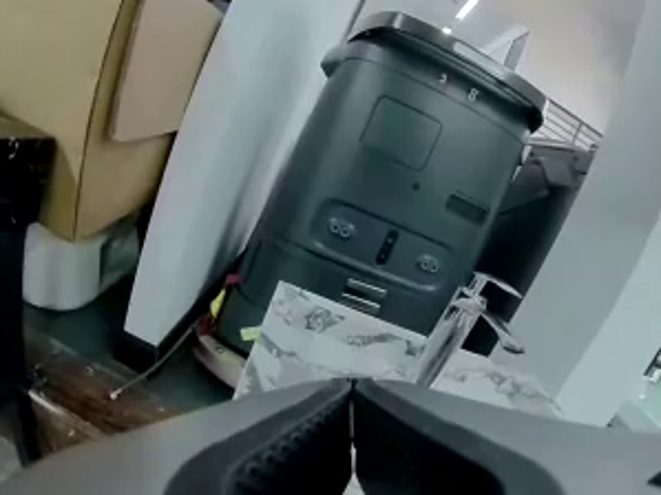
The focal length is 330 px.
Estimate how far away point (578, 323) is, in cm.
54.2
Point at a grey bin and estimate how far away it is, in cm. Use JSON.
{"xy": [405, 199], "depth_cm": 74.2}
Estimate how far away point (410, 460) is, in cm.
7.5
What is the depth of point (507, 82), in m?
0.656
